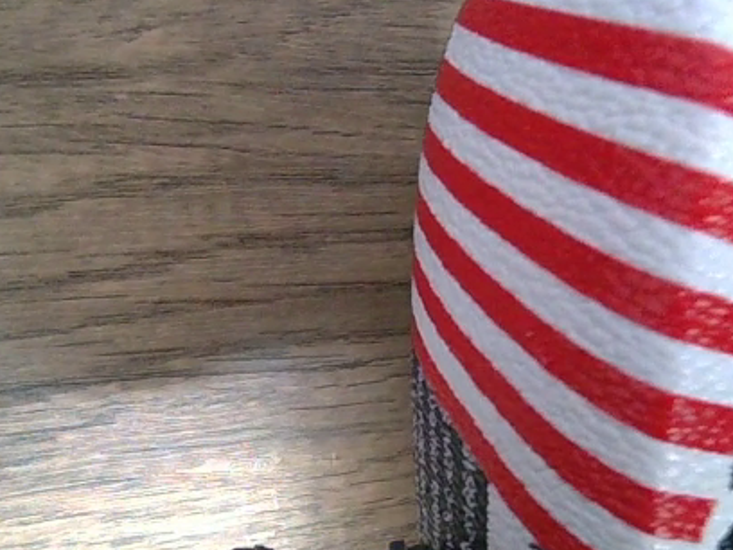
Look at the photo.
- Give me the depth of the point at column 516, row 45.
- 2.6 in
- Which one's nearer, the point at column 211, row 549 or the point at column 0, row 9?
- the point at column 0, row 9
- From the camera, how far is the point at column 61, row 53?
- 4.1 in
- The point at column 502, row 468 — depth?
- 2.7 in
